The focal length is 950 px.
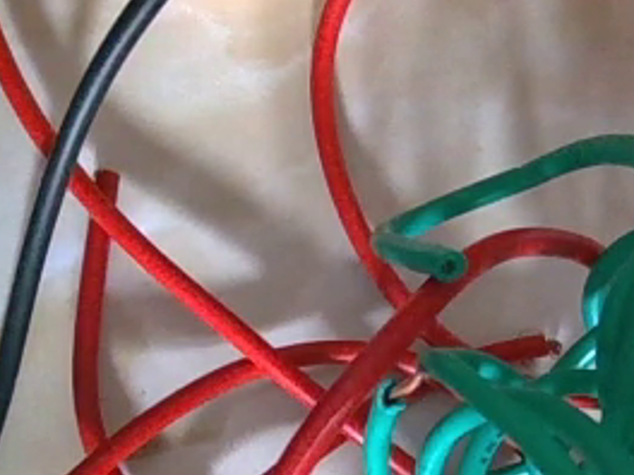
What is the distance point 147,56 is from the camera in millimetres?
136

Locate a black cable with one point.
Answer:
(39, 260)

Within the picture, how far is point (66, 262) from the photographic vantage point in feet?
0.41

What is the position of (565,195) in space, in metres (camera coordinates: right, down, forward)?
(0.037, -0.006, 0.145)

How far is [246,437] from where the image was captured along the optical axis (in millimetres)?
124

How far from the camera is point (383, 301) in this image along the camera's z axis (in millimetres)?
134

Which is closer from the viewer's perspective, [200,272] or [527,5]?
[200,272]

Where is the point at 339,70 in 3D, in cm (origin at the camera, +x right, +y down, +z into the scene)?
(0.3, -2.4, 14.2)

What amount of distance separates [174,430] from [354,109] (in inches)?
2.11

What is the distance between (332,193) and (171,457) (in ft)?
0.14

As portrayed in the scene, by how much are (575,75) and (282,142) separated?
48 millimetres

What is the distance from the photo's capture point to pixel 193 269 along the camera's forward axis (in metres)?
0.13

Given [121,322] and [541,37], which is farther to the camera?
[541,37]

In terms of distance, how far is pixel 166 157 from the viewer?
5.23 inches

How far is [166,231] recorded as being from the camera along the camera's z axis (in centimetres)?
13.0

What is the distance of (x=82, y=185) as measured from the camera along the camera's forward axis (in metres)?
0.12

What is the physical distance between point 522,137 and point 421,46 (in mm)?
20
